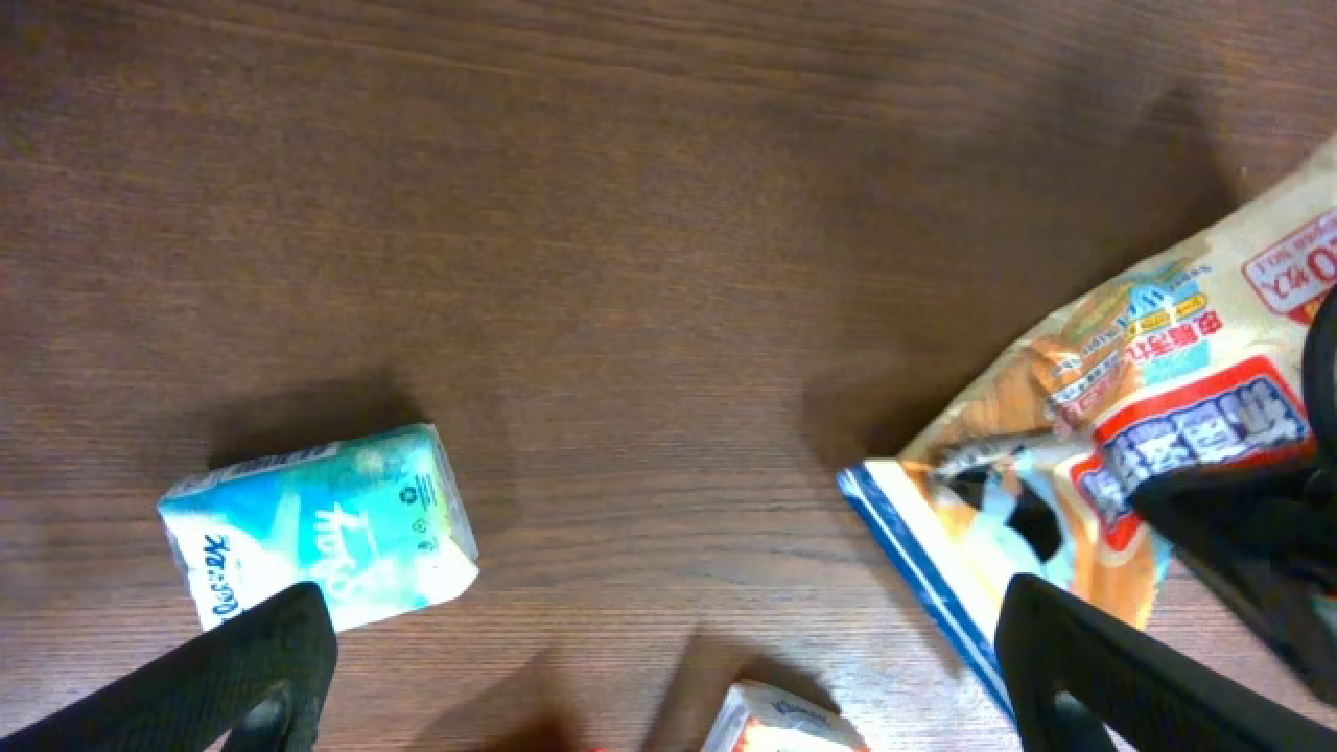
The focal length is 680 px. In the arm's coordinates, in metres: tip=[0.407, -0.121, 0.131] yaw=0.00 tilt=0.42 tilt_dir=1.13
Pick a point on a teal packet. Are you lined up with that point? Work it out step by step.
Teal packet: pixel (337, 514)
Going straight down, the gripper lands at: (592, 444)
Gap right in the picture ≈ -0.074 m
Gap up in the picture ≈ -0.014 m
Picture right, in the arm's axes = (cos(yaw), sin(yaw)) = (cos(0.00), sin(0.00)) = (1.000, 0.000)
Picture up, in the arm's axes = (-sin(yaw), cos(yaw)) = (0.000, 1.000)
Move = gap right · picture right + gap up · picture up = -0.074 · (1.000, 0.000) + (-0.014) · (0.000, 1.000) = (-0.074, -0.014) m
Goal = tip + move = (0.407, -0.121) + (-0.074, -0.014) = (0.333, -0.135) m
Length of the move = √((-0.074)² + (-0.014)²) = 0.075 m
Lined up (within 0.02 m)? 0.075 ≥ 0.02, so no
